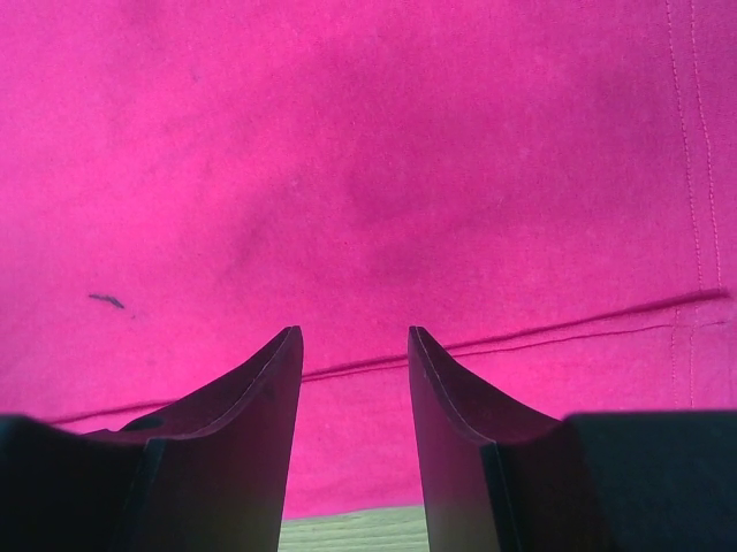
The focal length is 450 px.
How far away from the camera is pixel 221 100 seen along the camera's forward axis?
0.581 ft

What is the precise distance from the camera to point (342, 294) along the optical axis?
0.208m

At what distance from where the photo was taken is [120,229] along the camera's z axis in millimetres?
211

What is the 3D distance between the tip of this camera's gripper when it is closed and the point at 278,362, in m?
0.040

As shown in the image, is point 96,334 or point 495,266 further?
point 96,334

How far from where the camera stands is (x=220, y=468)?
2.84 inches

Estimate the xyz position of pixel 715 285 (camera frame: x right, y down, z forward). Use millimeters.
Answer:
(137, 3, 178)

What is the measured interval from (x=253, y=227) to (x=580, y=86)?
0.139 metres

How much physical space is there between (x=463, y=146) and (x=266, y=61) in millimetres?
80

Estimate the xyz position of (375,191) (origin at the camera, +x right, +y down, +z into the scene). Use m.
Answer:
(0.002, -0.035, 0.184)

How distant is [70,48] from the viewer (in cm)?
17.7

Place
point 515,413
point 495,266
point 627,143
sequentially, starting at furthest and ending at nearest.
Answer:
point 495,266 → point 627,143 → point 515,413

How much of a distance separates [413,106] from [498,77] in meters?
0.031

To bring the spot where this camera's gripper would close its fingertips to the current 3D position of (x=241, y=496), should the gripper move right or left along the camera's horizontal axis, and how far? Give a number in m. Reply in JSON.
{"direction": "left", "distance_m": 0.018}

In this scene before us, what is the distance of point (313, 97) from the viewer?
0.562ft

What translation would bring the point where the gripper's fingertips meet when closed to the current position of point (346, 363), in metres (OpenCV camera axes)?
(-0.007, 0.023, 0.076)

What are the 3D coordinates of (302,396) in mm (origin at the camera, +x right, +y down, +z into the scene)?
(-37, 62, 238)

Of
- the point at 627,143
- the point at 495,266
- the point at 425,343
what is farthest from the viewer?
the point at 495,266

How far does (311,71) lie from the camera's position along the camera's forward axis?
0.167 m

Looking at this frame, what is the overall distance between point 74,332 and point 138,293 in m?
0.054

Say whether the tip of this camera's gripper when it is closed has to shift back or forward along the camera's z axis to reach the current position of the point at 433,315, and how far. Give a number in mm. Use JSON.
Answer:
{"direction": "forward", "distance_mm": 56}

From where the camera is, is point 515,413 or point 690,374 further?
point 690,374

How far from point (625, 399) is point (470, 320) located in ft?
0.273

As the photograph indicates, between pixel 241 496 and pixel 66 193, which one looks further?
pixel 66 193

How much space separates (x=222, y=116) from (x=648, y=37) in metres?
0.154

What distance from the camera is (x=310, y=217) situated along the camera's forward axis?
0.635 feet

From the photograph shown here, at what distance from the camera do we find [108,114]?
0.187m
